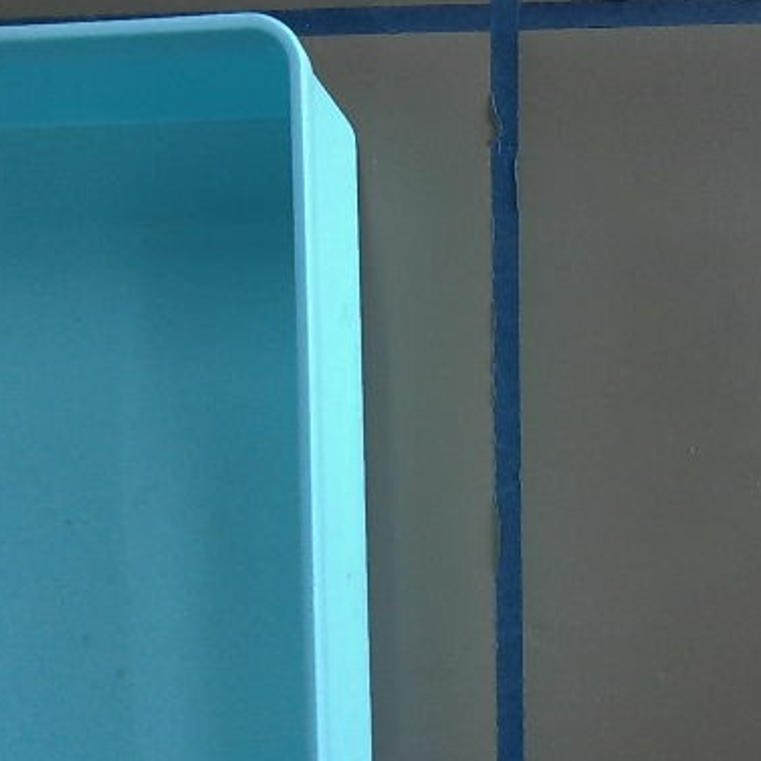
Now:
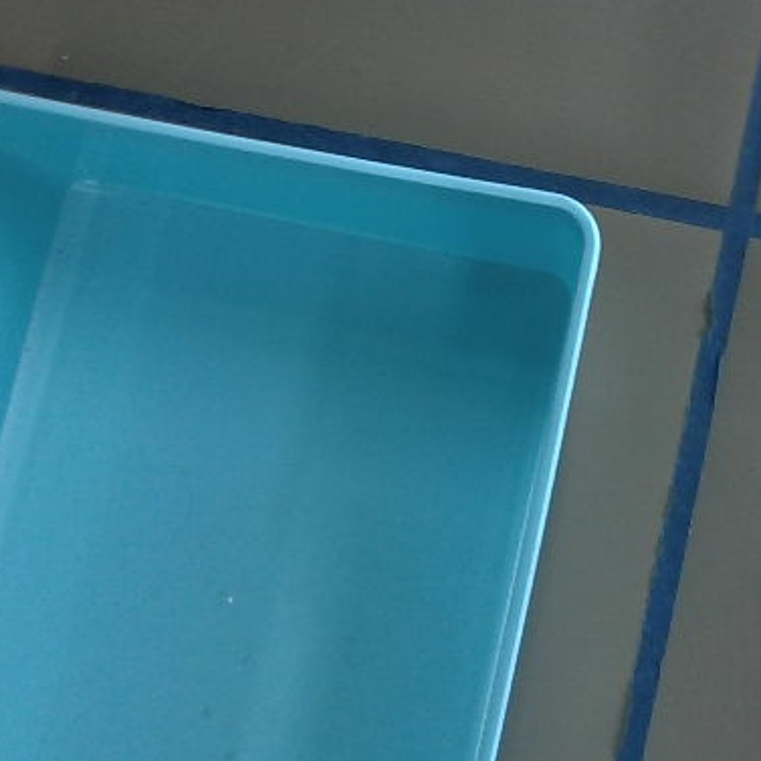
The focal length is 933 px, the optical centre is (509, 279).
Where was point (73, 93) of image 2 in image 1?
out of view
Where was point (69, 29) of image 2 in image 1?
out of view
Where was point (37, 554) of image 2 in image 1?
out of view
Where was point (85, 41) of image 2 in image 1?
out of view
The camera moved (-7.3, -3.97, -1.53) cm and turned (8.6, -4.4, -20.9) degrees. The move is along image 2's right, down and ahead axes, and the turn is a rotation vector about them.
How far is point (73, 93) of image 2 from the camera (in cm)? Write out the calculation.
Match in image 1: out of view, so can't triangulate
Depth ≈ 41.9 cm
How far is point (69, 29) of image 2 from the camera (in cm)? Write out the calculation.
Match in image 1: out of view, so can't triangulate
Depth ≈ 42.5 cm
